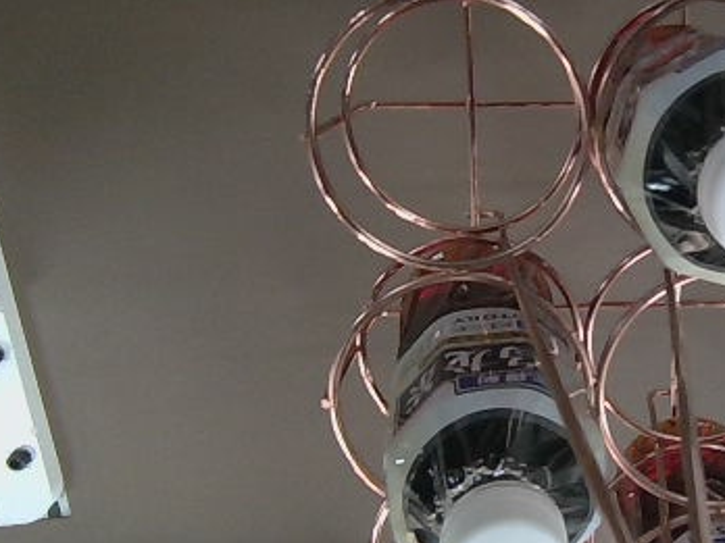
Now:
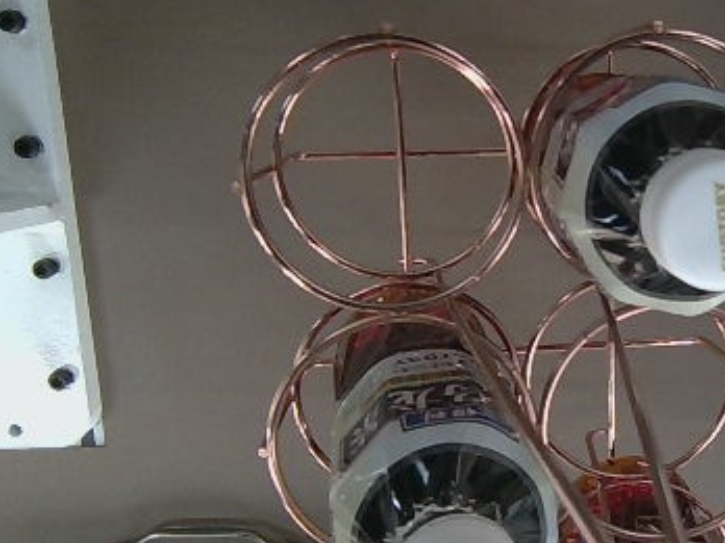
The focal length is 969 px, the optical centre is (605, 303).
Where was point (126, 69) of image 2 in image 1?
[46, 159]
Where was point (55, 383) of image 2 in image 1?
[14, 464]
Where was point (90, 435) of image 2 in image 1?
[55, 508]
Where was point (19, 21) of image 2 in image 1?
out of view
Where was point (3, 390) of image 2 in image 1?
out of view
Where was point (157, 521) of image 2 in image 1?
out of view
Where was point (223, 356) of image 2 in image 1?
[174, 422]
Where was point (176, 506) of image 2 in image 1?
out of view
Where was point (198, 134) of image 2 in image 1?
[124, 213]
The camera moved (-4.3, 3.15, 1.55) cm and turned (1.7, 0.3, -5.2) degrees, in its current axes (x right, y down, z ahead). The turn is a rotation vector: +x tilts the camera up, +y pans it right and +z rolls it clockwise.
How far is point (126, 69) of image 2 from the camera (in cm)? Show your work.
Match in image 1: (46, 159)
Lens distortion: small
With the camera's turn undone = (46, 159) rotated by (-1.7, -0.3, 5.2) degrees = (56, 138)
Parallax in x = 56 - 126 = -70 px
Pixels from centre = 56 - 605 = -549 px
Depth = (focal length * move right - pixels from centre * move ahead) / parallax = (969 * (-4.3) - (-549) * 1.55) / (-70) = (-4166.7 - (-850.95)) / (-70) = -3315.75 / (-70) = 47.4 cm
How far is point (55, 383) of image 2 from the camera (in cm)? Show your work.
Match in image 1: (14, 464)
Lens distortion: small
With the camera's turn undone = (14, 464) rotated by (-1.7, -0.3, 5.2) degrees = (-9, 439)
Parallax in x = -9 - 55 = -64 px
Pixels from centre = -9 - 605 = -614 px
Depth = (focal length * move right - pixels from centre * move ahead) / parallax = (969 * (-4.3) - (-614) * 1.55) / (-64) = (-4166.7 - (-951.7)) / (-64) = -3215 / (-64) = 50.2 cm
